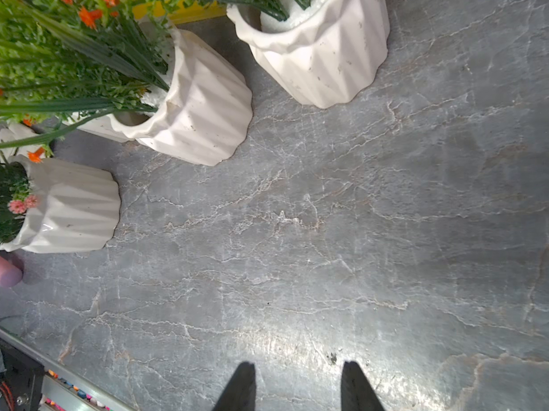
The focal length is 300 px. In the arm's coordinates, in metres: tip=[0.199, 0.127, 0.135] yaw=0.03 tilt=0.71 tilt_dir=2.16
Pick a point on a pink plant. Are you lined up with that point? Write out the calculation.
Pink plant: at (18, 206)
Going straight down, the gripper lands at: (371, 312)
Offset right in the image ≈ -0.248 m
Offset up in the image ≈ 0.069 m
Image right, in the arm's axes = (cos(yaw), sin(yaw)) = (cos(0.03), sin(0.03)) = (1.000, 0.030)
Image up, in the arm's axes = (-sin(yaw), cos(yaw)) = (-0.030, 1.000)
Move = offset right × image right + offset up × image up = -0.248 × (1.000, 0.030) + 0.069 × (-0.030, 1.000) = (-0.250, 0.062) m
Goal = tip + move = (0.199, 0.127) + (-0.250, 0.062) = (-0.051, 0.189) m
Distance to move = √((-0.250)² + 0.062²) = 0.258 m
Lined up (within 0.02 m)? 0.258 ≥ 0.02, so no
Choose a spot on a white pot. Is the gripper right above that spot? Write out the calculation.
White pot: at (71, 223)
Going straight down, the gripper lands at: (371, 312)
Offset right in the image ≈ -0.273 m
Offset up in the image ≈ 0.062 m
Image right, in the arm's axes = (cos(yaw), sin(yaw)) = (cos(0.03), sin(0.03)) = (1.000, 0.030)
Image up, in the arm's axes = (-sin(yaw), cos(yaw)) = (-0.030, 1.000)
Move = offset right × image right + offset up × image up = -0.273 × (1.000, 0.030) + 0.062 × (-0.030, 1.000) = (-0.275, 0.054) m
Goal = tip + move = (0.199, 0.127) + (-0.275, 0.054) = (-0.076, 0.181) m
Distance to move = √((-0.275)² + 0.054²) = 0.280 m
Lined up (within 0.02 m)? 0.280 ≥ 0.02, so no
